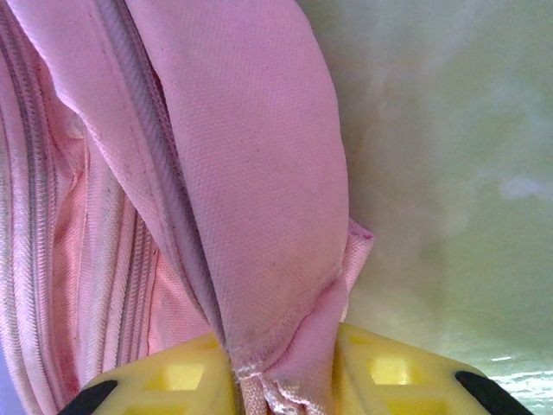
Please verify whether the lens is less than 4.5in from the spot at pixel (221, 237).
Yep
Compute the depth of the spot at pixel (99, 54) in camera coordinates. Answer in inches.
2.7
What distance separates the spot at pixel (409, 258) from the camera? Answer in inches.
3.8
